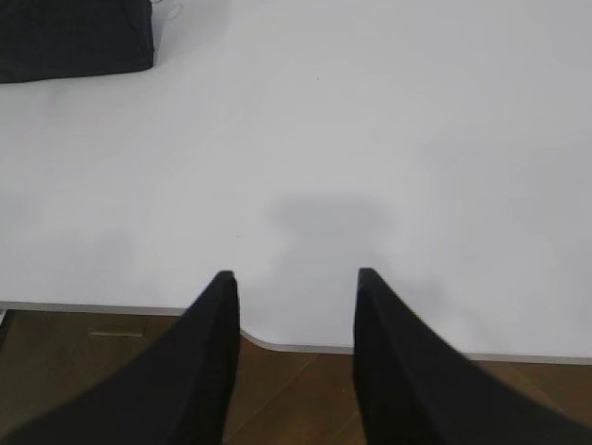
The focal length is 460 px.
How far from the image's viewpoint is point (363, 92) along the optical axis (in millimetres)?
491

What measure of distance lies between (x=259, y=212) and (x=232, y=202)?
28 mm

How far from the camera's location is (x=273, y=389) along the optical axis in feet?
3.791

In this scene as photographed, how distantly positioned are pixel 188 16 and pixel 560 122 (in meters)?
0.445

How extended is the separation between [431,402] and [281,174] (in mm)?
378

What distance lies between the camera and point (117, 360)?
1.193 m

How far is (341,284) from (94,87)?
358 mm

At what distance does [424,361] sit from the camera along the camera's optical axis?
0.256 feet

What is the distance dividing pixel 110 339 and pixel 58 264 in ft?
2.997

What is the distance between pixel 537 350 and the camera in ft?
1.116

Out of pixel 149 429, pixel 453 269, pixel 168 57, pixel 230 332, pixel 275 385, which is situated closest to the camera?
pixel 149 429

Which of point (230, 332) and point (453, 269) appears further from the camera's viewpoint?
point (453, 269)

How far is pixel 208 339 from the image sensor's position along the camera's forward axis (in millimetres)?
85

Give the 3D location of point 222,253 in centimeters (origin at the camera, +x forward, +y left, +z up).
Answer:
(39.4, 6.2, -2.6)

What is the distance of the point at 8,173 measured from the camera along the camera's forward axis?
17.80 inches

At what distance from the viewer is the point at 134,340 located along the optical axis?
47.91 inches

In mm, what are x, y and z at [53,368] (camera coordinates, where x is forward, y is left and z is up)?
(1191, 611, -365)

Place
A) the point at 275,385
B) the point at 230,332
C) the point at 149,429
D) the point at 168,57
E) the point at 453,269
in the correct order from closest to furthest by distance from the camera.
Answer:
the point at 149,429 → the point at 230,332 → the point at 453,269 → the point at 168,57 → the point at 275,385

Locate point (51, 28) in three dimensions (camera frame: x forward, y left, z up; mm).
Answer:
(467, 248, 197)

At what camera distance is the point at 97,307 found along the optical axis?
1.238 feet

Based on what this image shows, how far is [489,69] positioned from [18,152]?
50.1 cm

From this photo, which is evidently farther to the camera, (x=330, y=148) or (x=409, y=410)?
(x=330, y=148)

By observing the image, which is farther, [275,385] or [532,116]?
[275,385]
